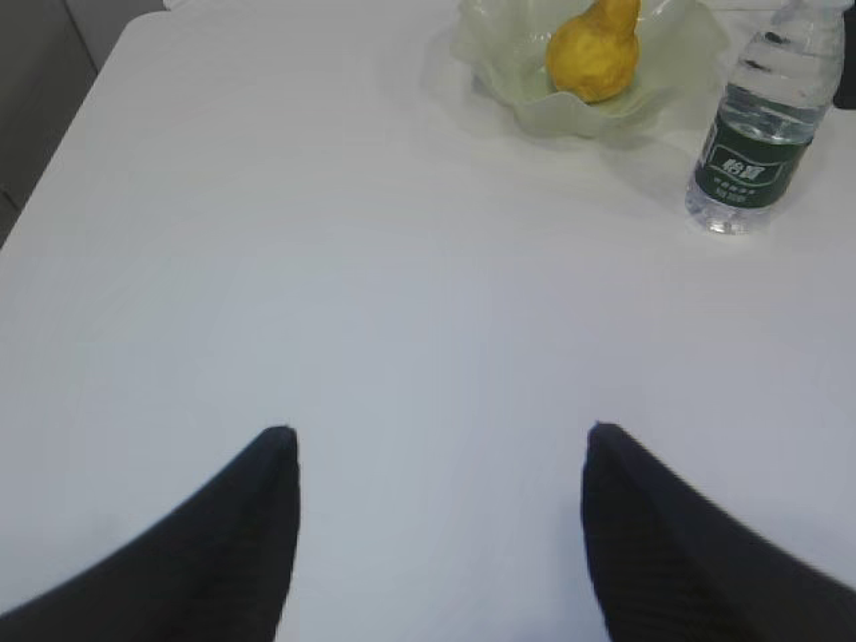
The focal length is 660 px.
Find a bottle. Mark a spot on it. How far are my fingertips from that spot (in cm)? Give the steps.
Where the fingertips would meet: at (440, 472), depth ≈ 12.0 cm
Bottle: at (783, 83), depth ≈ 37.9 cm
Forward = object depth - fingertip depth = 37.9 - 12.0 = 25.9 cm
Right of the fingertips ≈ 20.0 cm
Down from the fingertips ≈ -15.5 cm
Distance = sqrt(forward^2 + right^2 + down^2) = sqrt(25.9^2 + 20.0^2 + (-15.5)^2) = 36.2 cm
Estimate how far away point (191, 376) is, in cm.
39.3
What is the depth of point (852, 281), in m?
0.429
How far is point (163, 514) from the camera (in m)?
0.342
